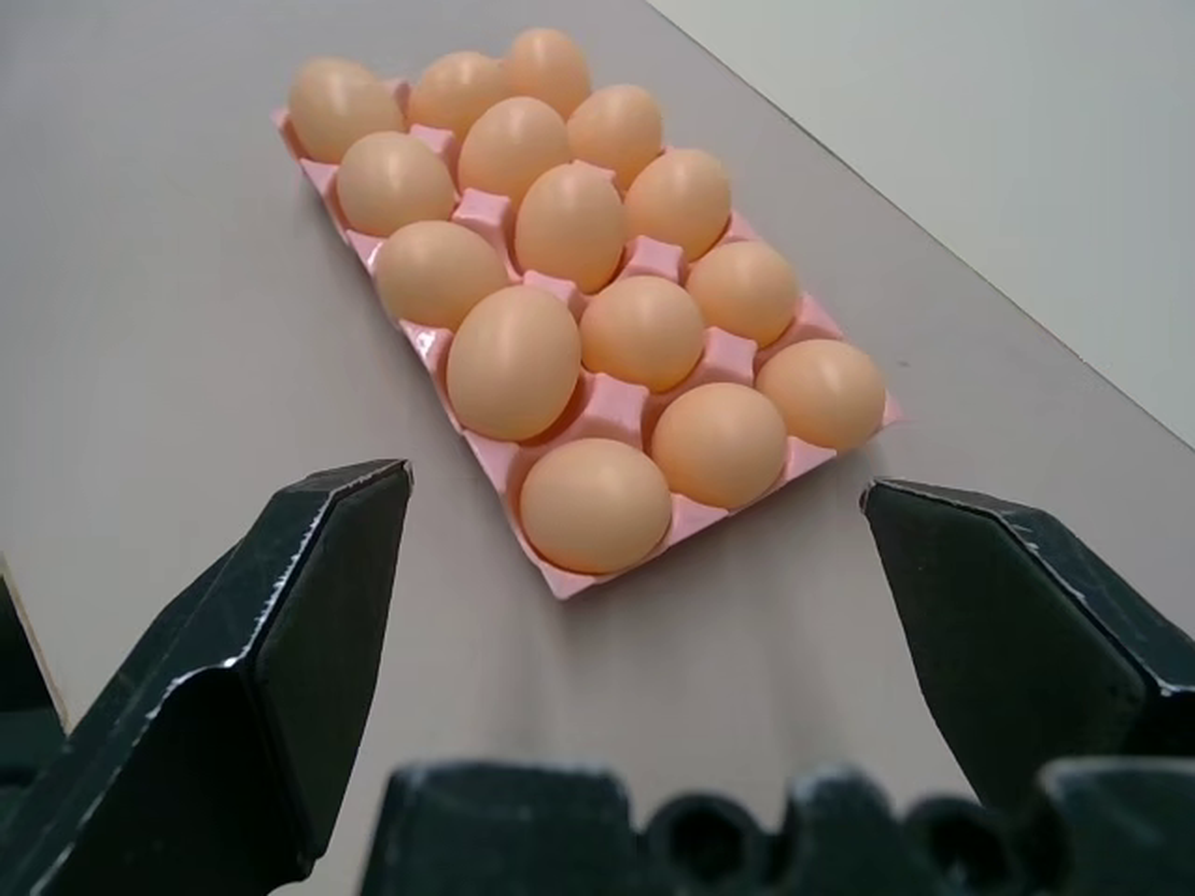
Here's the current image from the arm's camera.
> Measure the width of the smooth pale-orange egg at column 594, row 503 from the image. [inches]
I'd say 1.6 in.
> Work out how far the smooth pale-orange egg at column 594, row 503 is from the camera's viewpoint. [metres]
Around 0.198 m.
